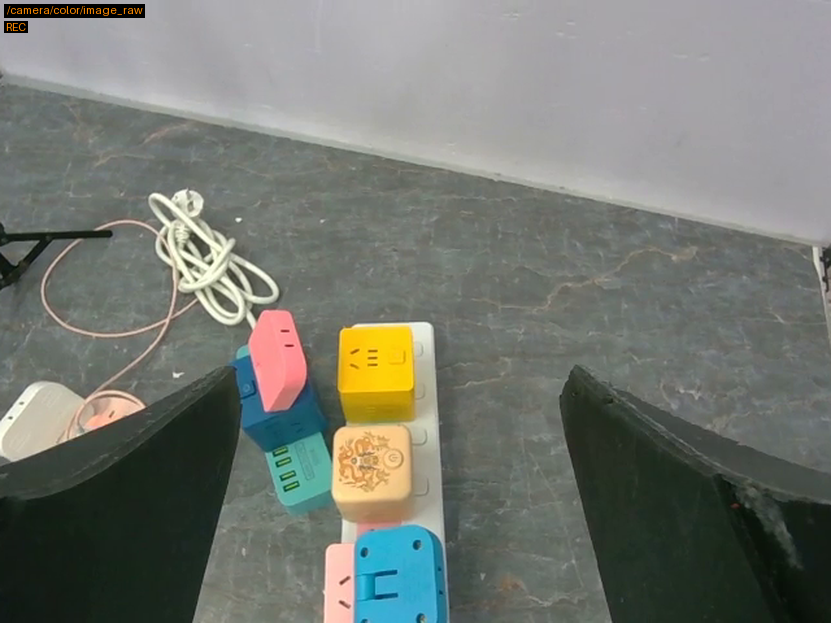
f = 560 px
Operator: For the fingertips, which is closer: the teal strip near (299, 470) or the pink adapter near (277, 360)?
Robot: pink adapter
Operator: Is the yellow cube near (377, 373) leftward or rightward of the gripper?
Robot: left
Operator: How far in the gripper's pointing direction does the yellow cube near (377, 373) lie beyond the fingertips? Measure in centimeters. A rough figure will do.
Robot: 16
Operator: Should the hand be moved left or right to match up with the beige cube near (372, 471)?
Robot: left
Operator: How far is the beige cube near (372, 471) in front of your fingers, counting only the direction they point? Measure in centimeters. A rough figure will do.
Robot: 8
